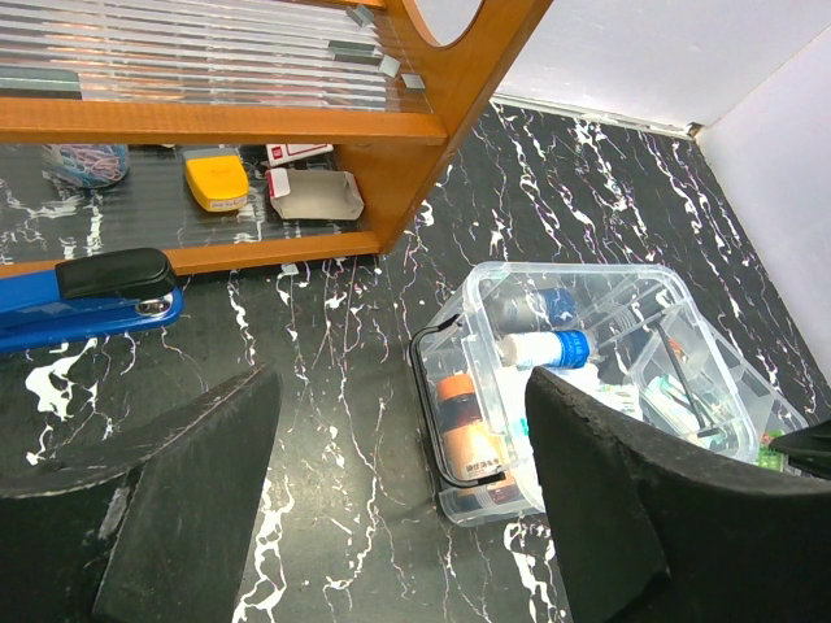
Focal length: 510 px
Q: how much distance between gripper fingers and the lid at (x=457, y=386)
A: Approx. 24.9 cm
